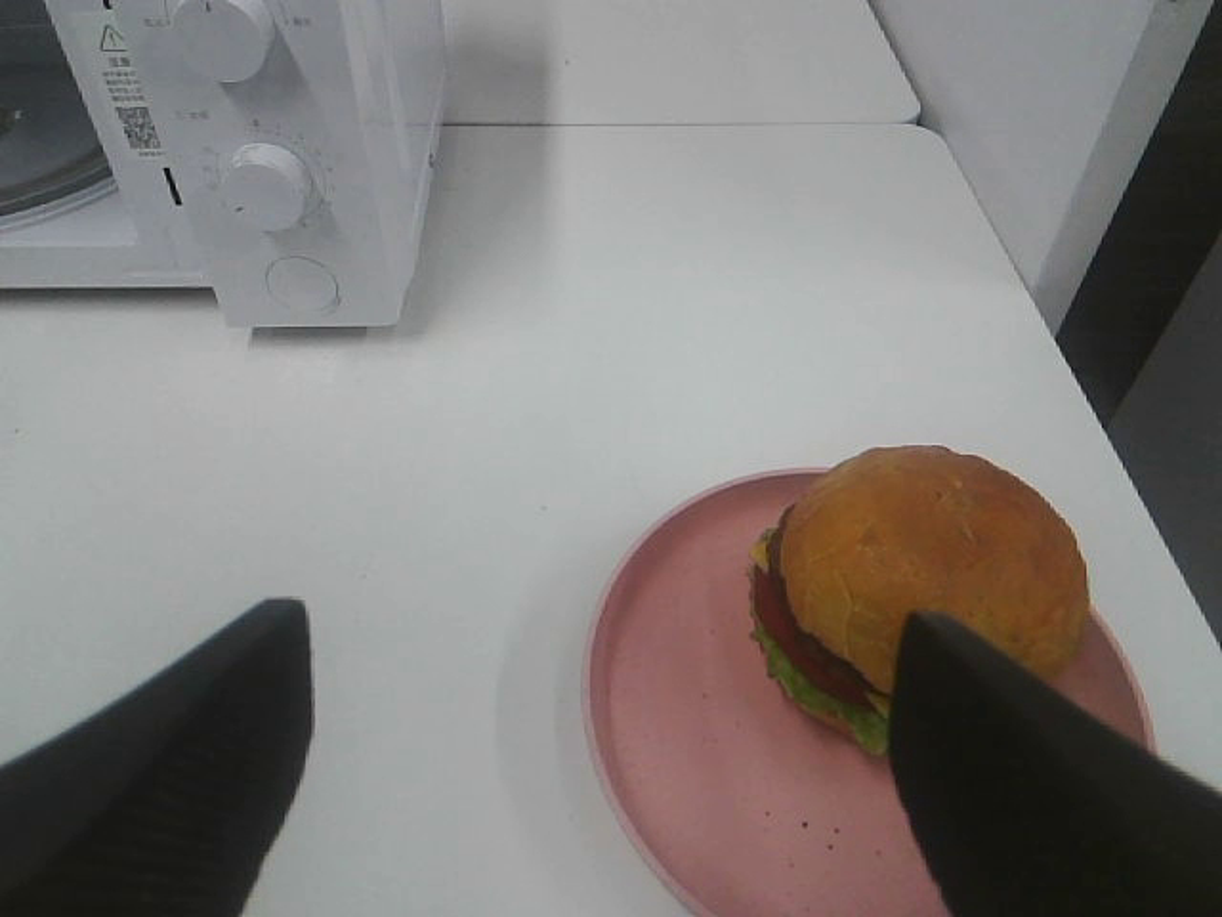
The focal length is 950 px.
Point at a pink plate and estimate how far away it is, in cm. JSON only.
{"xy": [688, 688], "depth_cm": 37.5}
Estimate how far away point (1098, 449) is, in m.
0.484
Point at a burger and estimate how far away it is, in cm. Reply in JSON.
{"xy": [915, 583], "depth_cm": 30.6}
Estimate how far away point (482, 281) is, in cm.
57.1
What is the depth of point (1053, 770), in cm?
8.5
